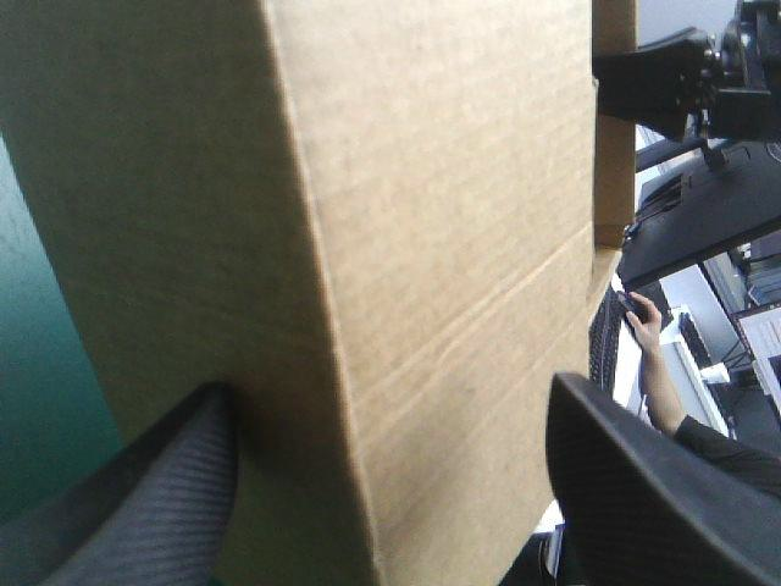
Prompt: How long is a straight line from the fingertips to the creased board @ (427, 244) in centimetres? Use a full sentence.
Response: Measured at the fingertips, my distance to the creased board @ (427, 244) is 3.6 centimeters.

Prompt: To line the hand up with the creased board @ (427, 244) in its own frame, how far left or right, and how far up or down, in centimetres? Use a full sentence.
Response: The alignment correction needed for the creased board @ (427, 244) in the tool frame is 0.7 centimeters right and 3.3 centimeters up.

